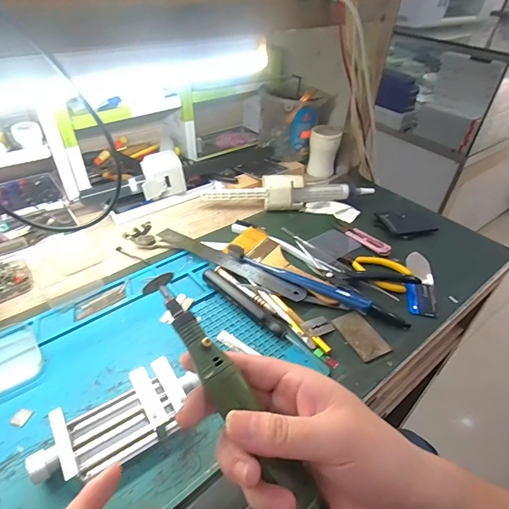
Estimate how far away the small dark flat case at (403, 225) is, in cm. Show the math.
Edges: (378, 224), (438, 227)
Actual span across the line of sight ≈ 9.4 cm
Apparent span = √((438 - 378)² + (227 - 224)²) = 60 px
Focal length ≈ 350 px
Depth = focal length × actual span / apparent span = 350 × 9.4 / 60 = 54.8 cm
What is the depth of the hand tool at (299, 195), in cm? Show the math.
Edges: (204, 193), (374, 192)
Actual span across the line of sight ≈ 27.0 cm
Apparent span = √((374 - 204)² + (193 - 192)²) = 170 px
Depth = focal length × actual span / apparent span = 350 × 27.0 / 170 = 55.6 cm
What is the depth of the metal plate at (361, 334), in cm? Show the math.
Edges: (343, 315), (379, 357)
Actual span across the line of sight ≈ 6.2 cm
Apparent span = √((379 - 343)² + (357 - 315)²) = 55 px
Depth = focal length × actual span / apparent span = 350 × 6.2 / 55 = 39.5 cm
